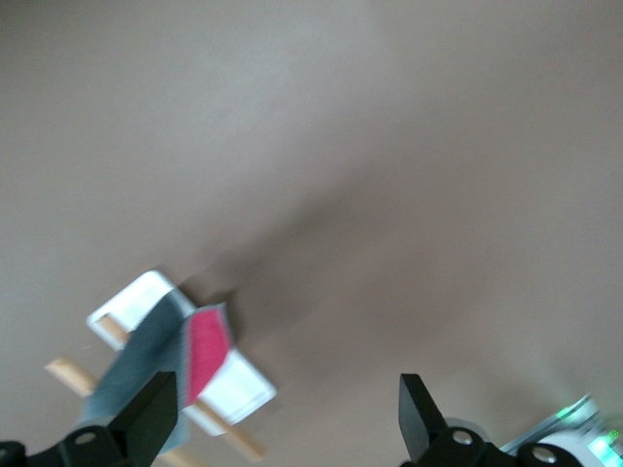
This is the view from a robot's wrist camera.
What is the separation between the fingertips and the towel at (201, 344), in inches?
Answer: 10.7
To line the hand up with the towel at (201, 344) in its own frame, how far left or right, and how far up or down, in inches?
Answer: 4.4 left / 2.9 down
